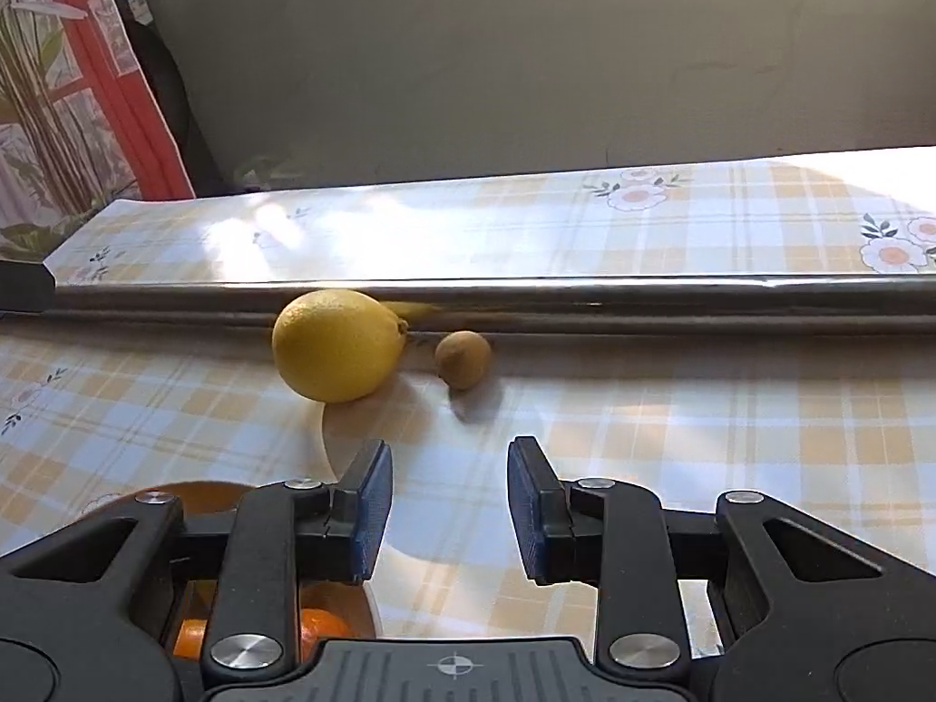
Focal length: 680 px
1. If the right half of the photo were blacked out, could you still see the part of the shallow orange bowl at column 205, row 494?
yes
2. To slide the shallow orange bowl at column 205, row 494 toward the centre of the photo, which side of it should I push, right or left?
left
